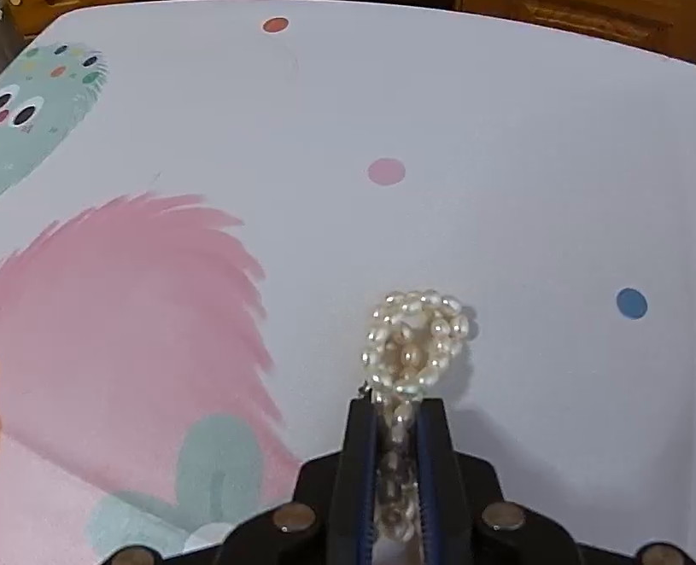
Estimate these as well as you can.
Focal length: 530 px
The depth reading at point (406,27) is 0.22 m.
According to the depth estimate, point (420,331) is 0.14 m from the camera.
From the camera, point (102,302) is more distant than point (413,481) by 0.04 m.
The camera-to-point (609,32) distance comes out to 0.55 m.
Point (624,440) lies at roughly 0.12 m from the camera.
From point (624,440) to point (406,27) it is 0.19 m.
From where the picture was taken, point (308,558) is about 0.08 m away.
